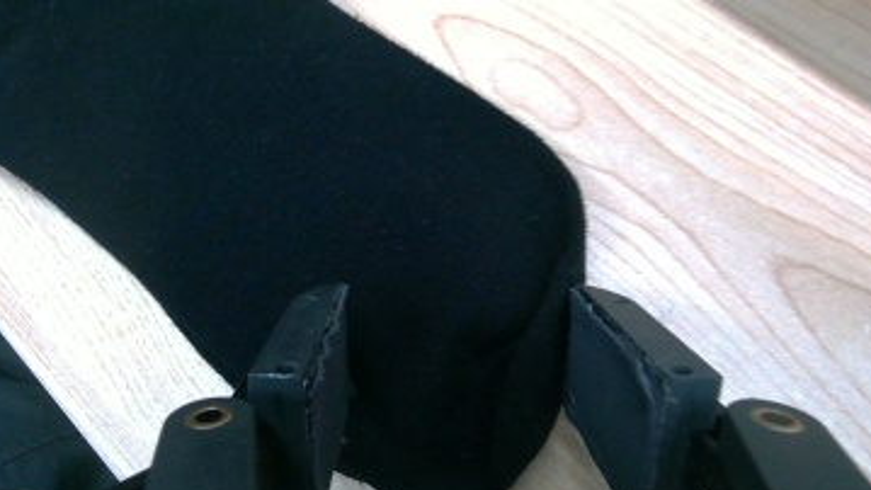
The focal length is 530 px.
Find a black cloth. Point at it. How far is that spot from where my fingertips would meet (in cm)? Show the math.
Where the fingertips would meet: pixel (453, 321), depth ≈ 11.2 cm
Black cloth: pixel (275, 163), depth ≈ 11.3 cm
Ahead = object depth - fingertip depth = 11.3 - 11.2 = 0.1 cm
Right of the fingertips ≈ -3.8 cm
Down from the fingertips ≈ -3.4 cm
Total distance = √(ahead² + right² + down²) = √(0.1² + (-3.8)² + (-3.4)²) = 5.1 cm
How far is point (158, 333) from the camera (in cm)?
12.4
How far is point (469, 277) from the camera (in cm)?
9.6
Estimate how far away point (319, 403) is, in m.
0.07
